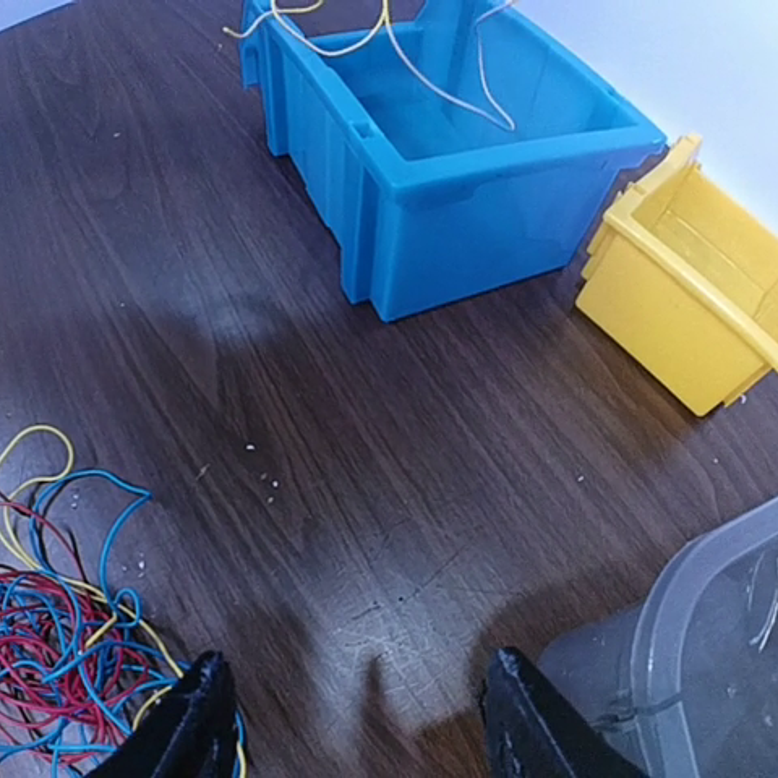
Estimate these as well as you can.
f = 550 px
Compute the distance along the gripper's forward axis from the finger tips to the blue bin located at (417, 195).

~0.14m

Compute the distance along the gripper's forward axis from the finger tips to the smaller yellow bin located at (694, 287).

~0.16m

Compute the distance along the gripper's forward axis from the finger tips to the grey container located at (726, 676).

~0.07m

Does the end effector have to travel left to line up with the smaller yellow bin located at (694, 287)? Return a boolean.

false

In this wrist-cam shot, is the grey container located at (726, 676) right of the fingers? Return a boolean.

true

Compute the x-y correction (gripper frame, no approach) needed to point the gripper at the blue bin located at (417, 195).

right: 0.02m; up: 0.07m

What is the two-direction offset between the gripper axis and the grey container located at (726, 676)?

right: 0.19m; down: 0.13m

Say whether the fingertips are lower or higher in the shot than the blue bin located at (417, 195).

lower

